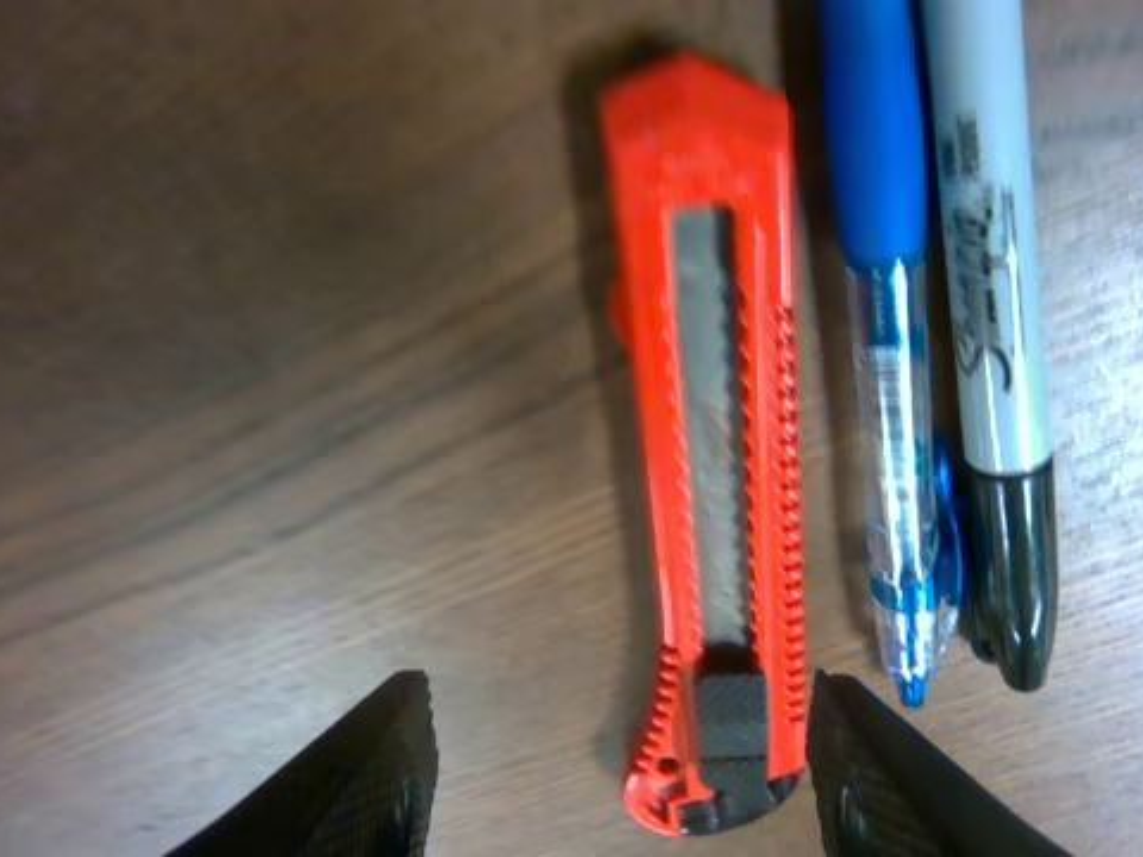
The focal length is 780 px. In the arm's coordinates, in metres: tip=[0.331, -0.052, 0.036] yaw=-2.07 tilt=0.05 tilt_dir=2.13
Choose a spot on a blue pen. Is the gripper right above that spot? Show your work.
Blue pen: pixel (875, 110)
Going straight down, the gripper lands at: (633, 501)
Gap right in the image ≈ 0.030 m
Gap up in the image ≈ 0.066 m
Image right, in the arm's axes = (cos(yaw), sin(yaw)) = (cos(-2.07), sin(-2.07)) = (-0.479, -0.878)
Image up, in the arm's axes = (-sin(yaw), cos(yaw)) = (0.878, -0.479)
Move = gap right * image right + gap up * image up = 0.030 * (-0.479, -0.878) + 0.066 * (0.878, -0.479) = (0.044, -0.058) m
Goal = tip + move = (0.331, -0.052) + (0.044, -0.058) = (0.375, -0.110) m
Length of the move = sqrt(0.044^2 + (-0.058)^2) = 0.073 m
Lined up (within 0.02 m)? 0.073 >= 0.02, so no
